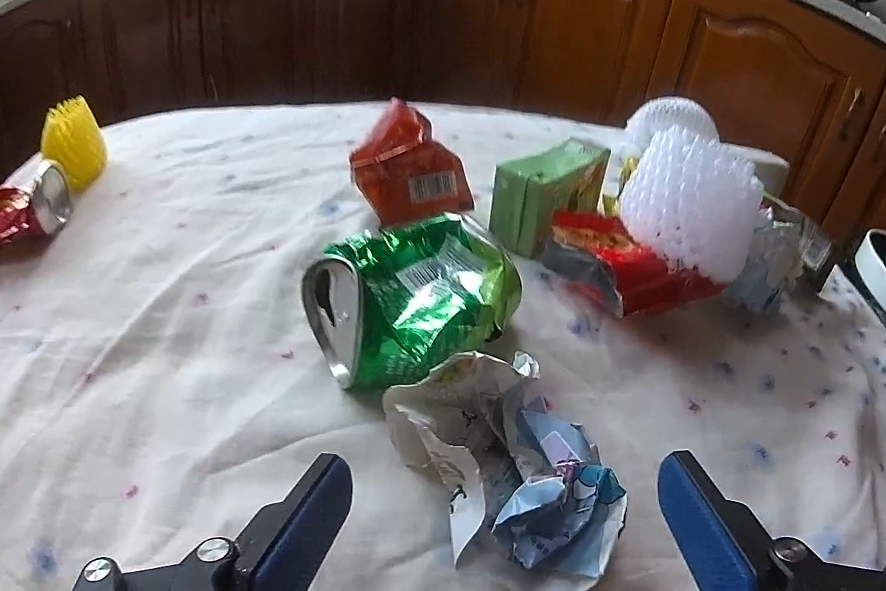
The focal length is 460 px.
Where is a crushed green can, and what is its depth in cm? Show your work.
Pixel: (393, 301)
Endpoints: (315, 335), (511, 260)
Apparent size = √((511 − 315)² + (335 − 260)²) = 210 px
Physical size ≈ 8.6 cm
Distance = focal length × physical size ÷ apparent size = 460 × 8.6 ÷ 210 = 18.8 cm
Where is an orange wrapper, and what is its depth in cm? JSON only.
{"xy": [405, 174], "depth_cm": 24.1}
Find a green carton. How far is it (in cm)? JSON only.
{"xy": [562, 177], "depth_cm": 23.1}
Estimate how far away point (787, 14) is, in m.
0.538
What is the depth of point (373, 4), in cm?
110.8
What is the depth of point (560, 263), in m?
0.226
